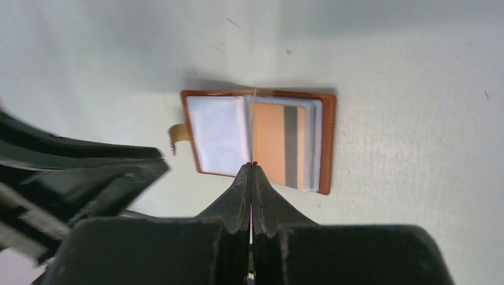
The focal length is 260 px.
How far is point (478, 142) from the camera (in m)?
0.19
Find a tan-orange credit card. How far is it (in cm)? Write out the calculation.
Position in the image: (279, 142)
Opposite edges: (252, 145), (305, 145)
Size in pixels = 305 − 252 = 53 px
Actual size ≈ 5.4 cm
Depth = focal length × actual size / size in pixels = 260 × 5.4 / 53 = 26.5 cm
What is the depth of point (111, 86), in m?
0.33
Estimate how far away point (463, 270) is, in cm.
23.8
